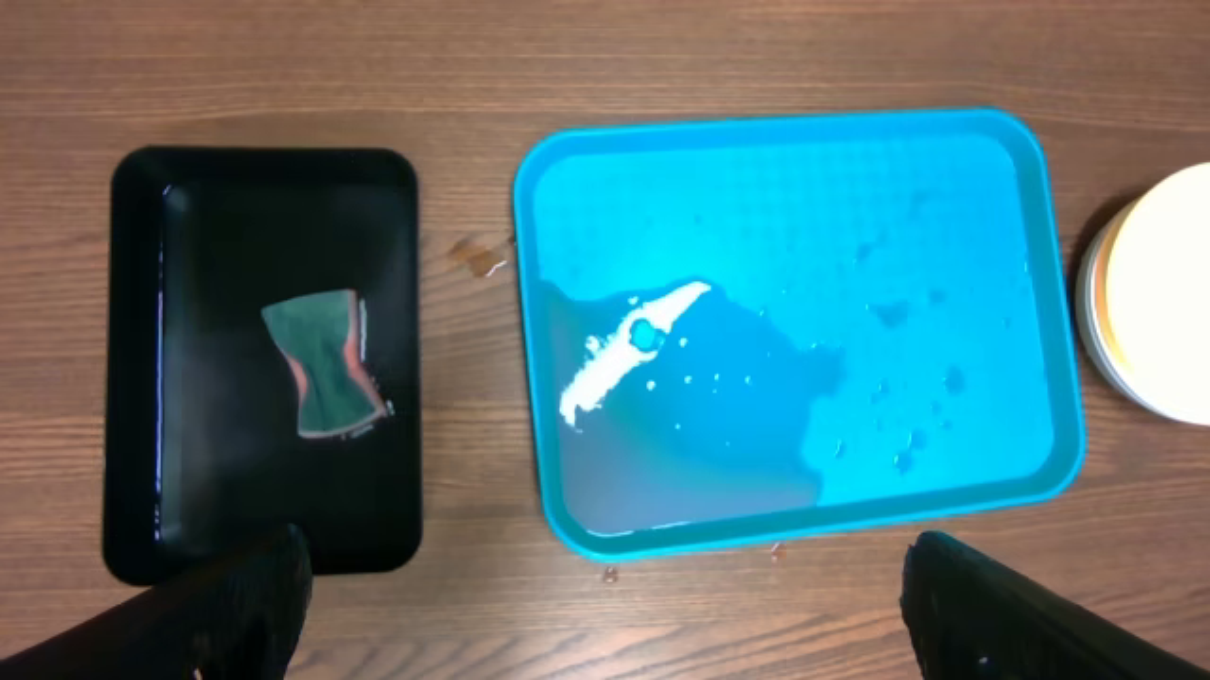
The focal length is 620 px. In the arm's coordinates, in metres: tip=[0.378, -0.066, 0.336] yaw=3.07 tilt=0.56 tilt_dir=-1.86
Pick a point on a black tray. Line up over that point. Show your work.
Black tray: pixel (254, 227)
Going straight down, the gripper lands at: (540, 431)
Gap right in the image ~ -0.199 m
Gap up in the image ~ 0.137 m
Image right, in the arm's axes = (cos(yaw), sin(yaw)) = (cos(3.07), sin(3.07)) = (-0.997, 0.072)
Image up, in the arm's axes = (-sin(yaw), cos(yaw)) = (-0.072, -0.997)
Move = gap right * image right + gap up * image up = -0.199 * (-0.997, 0.072) + 0.137 * (-0.072, -0.997) = (0.189, -0.151) m
Target = tip + move = (0.378, -0.066) + (0.189, -0.151) = (0.567, -0.217) m
Distance to move = sqrt(0.189**2 + (-0.151)**2) = 0.242 m
Lined up to begin with (within 0.02 m)? 0.242 >= 0.02, so no
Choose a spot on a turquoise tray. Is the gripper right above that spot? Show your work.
Turquoise tray: pixel (800, 356)
Going straight down, the gripper lands at: (540, 431)
Gap right in the image ~ 0.190 m
Gap up in the image ~ 0.056 m
Image right, in the arm's axes = (cos(yaw), sin(yaw)) = (cos(3.07), sin(3.07)) = (-0.997, 0.072)
Image up, in the arm's axes = (-sin(yaw), cos(yaw)) = (-0.072, -0.997)
Move = gap right * image right + gap up * image up = 0.190 * (-0.997, 0.072) + 0.056 * (-0.072, -0.997) = (-0.193, -0.042) m
Target = tip + move = (0.378, -0.066) + (-0.193, -0.042) = (0.185, -0.108) m
Distance to move = sqrt((-0.193)**2 + (-0.042)**2) = 0.198 m
Lined up (within 0.02 m)? 0.198 >= 0.02, so no
